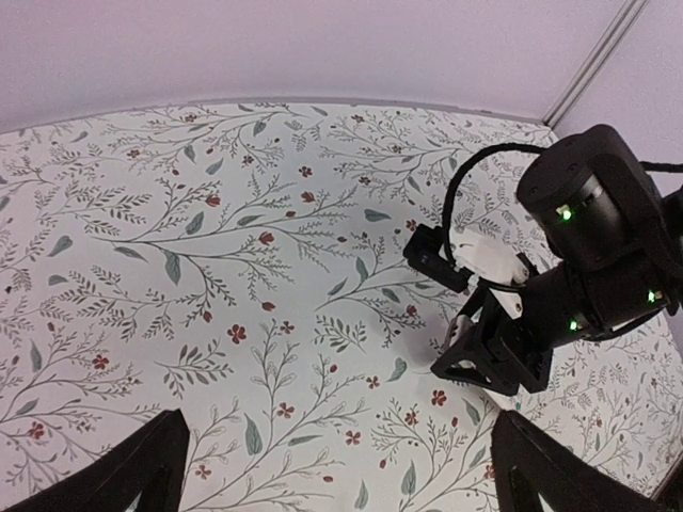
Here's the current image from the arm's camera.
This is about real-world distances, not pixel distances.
(1) how far is it the spot at (442, 166) to the spot at (422, 302)
Solution: 22.5 centimetres.
(2) Judging by depth only, is the spot at (442, 166) nearer to the viewer than the spot at (422, 302)?
Solution: No.
(3) Camera-to-spot at (636, 233) range?
Solution: 15.4 centimetres.
